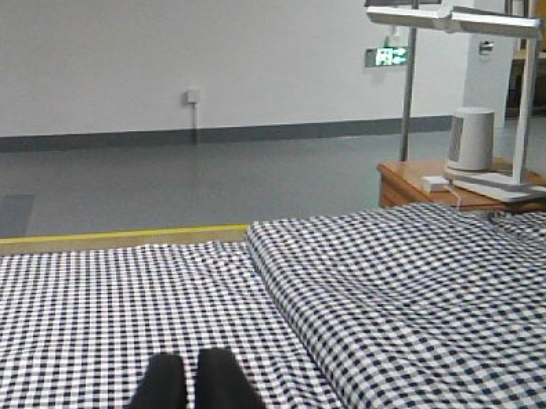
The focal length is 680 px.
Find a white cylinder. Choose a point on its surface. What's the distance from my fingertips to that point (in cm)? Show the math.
Where the fingertips would meet: at (193, 400), depth ~ 12.0 cm
White cylinder: at (472, 147), depth ~ 196.9 cm
Ahead = object depth - fingertip depth = 196.9 - 12.0 = 184.9 cm
Right of the fingertips ~ 79.9 cm
Down from the fingertips ~ -26.6 cm
Straight-line distance = sqrt(ahead**2 + right**2 + down**2) = sqrt(184.9**2 + 79.9**2 + (-26.6)**2) = 203.2 cm
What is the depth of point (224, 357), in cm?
11.1
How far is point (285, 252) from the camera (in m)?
1.32
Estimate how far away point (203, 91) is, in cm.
466.5
